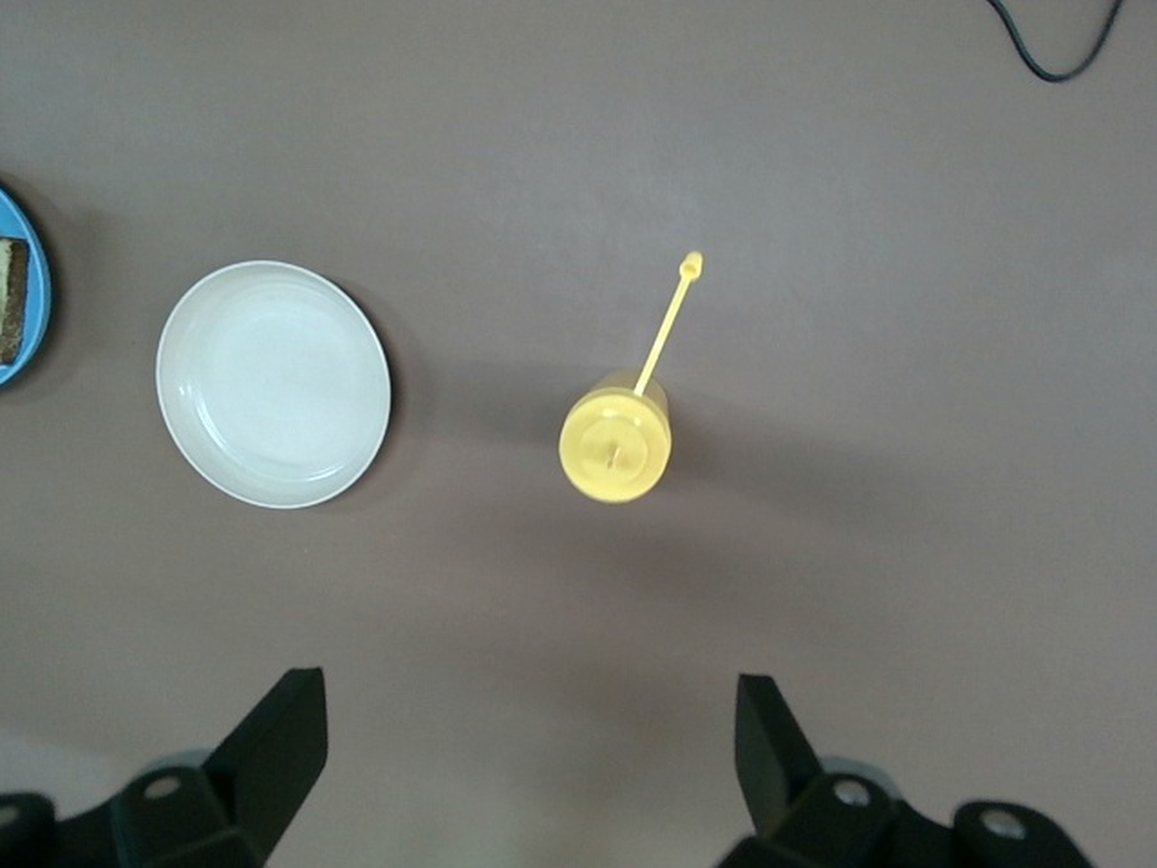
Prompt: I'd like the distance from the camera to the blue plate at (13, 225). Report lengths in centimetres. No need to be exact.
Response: 57 centimetres

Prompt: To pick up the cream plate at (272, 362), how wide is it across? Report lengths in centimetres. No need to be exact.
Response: 20 centimetres

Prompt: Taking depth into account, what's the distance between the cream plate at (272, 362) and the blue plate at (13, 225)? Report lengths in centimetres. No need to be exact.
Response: 24 centimetres

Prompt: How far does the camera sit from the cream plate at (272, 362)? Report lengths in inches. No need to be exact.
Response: 22 inches

